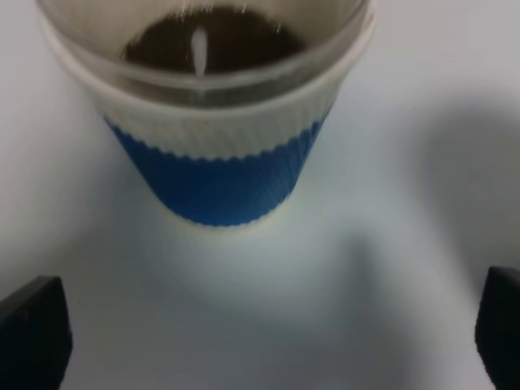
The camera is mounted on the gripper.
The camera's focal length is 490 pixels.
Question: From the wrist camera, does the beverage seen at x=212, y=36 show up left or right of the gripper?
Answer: left

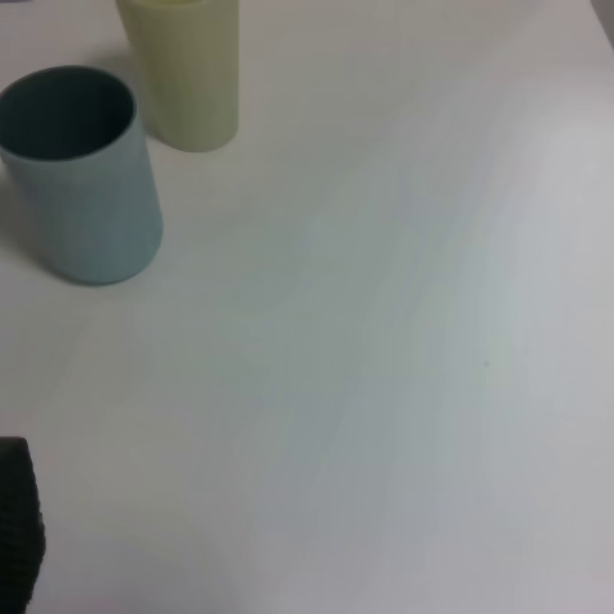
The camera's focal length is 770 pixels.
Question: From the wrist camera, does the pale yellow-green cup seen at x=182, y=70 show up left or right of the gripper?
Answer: left

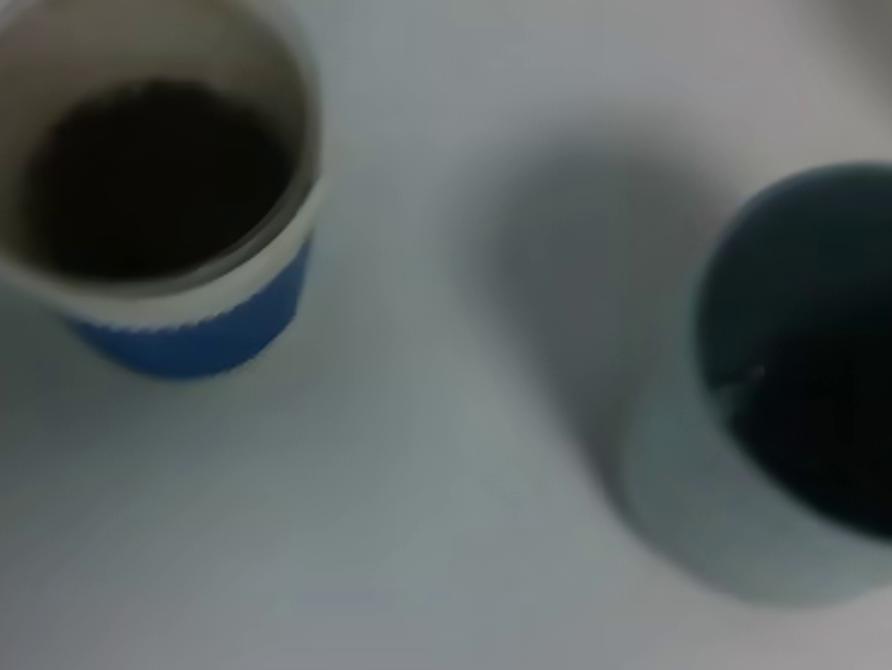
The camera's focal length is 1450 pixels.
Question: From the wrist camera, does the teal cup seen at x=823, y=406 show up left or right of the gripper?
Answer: right

